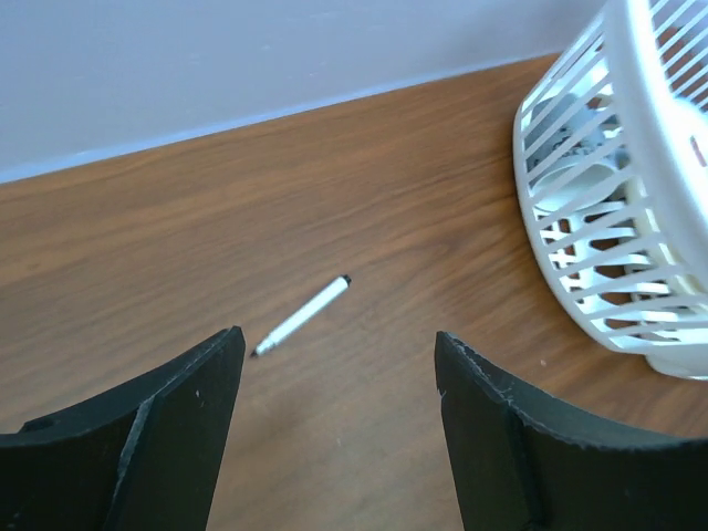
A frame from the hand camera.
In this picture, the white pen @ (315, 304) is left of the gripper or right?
left
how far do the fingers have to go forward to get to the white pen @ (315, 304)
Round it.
10 centimetres
